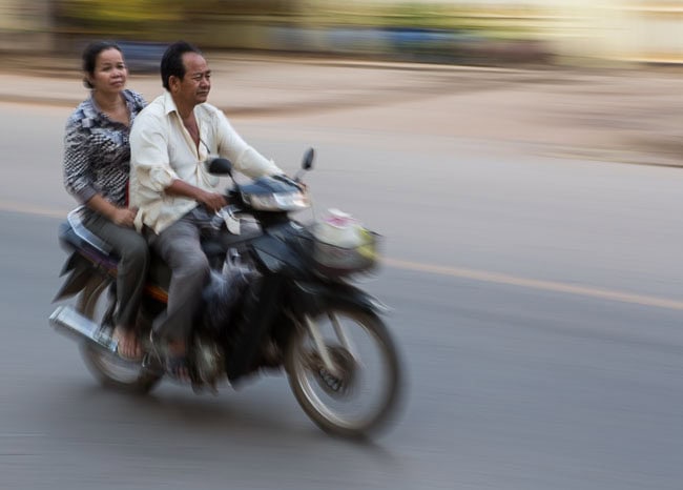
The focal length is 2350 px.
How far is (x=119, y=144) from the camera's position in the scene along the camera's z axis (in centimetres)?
1009

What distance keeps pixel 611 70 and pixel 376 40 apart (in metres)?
4.33

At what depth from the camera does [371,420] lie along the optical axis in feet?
30.6

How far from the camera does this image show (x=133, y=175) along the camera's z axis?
9927 mm

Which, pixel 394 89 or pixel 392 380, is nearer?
pixel 392 380

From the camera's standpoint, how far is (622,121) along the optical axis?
2747cm

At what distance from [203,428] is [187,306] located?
57cm

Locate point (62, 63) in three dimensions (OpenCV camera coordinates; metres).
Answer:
(-4.43, -2.88, 37.28)

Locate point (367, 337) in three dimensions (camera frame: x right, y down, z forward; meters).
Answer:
(0.10, 0.36, 9.18)

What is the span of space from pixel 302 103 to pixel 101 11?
822 cm

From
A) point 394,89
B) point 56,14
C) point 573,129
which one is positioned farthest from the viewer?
point 56,14

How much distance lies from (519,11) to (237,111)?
8692 millimetres

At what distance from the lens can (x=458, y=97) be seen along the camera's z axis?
1227 inches

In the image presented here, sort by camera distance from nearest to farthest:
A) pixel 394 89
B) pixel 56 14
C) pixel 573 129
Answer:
1. pixel 573 129
2. pixel 394 89
3. pixel 56 14

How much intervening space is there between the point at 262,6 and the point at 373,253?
31563 mm

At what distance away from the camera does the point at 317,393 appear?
9.62 metres

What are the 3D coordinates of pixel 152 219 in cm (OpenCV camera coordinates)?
(-79, -11, 983)

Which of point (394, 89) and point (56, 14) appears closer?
point (394, 89)

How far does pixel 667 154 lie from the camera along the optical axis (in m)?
23.8

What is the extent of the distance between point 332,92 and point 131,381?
21651mm

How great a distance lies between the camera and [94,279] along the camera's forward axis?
10.8 m

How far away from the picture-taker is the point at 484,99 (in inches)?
1208

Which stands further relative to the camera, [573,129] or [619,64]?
[619,64]
